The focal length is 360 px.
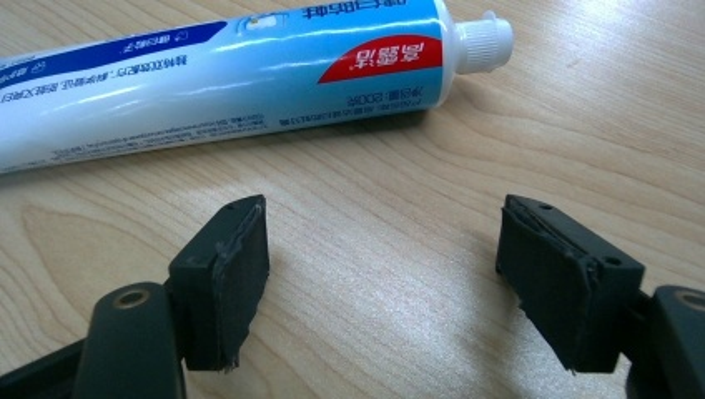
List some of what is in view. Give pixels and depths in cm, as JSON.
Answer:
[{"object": "blue-and-white toothpaste tube", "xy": [225, 75], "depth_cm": 10.6}]

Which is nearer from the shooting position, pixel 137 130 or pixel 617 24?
pixel 137 130

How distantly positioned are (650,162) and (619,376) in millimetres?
80

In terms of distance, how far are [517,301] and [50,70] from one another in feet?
0.513

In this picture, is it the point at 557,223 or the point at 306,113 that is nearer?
the point at 557,223

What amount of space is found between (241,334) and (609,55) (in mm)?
175

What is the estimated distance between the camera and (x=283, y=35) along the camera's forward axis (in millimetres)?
106

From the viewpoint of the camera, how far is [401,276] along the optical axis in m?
0.104

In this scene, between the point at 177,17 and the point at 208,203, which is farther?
the point at 177,17

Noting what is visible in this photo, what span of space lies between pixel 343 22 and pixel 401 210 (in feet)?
0.194

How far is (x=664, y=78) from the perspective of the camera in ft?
0.469

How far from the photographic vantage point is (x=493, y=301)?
10.0 cm

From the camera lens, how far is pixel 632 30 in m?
0.158

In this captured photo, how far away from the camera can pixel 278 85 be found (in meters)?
0.107

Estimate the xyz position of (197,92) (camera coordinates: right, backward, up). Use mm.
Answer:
(-46, -106, 32)

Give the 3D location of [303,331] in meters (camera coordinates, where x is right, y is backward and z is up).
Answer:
(-0.013, -0.097, -0.035)

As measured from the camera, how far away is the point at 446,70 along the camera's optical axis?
0.110 m

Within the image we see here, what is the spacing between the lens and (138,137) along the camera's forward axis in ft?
0.368
